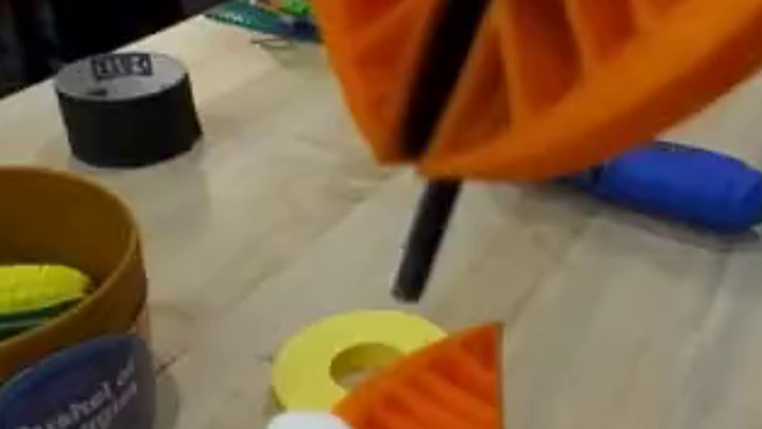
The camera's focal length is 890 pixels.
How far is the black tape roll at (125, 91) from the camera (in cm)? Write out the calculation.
Physical span ≈ 8.2 cm
Edges: (66, 124), (191, 92)
Span in the image = √((191 - 66)² + (124 - 92)²) = 129 px
Depth = focal length · physical span / span in the image = 890 · 8.2 / 129 = 56.6 cm
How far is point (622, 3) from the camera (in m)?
0.12
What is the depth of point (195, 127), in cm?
61.8
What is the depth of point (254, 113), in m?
0.67
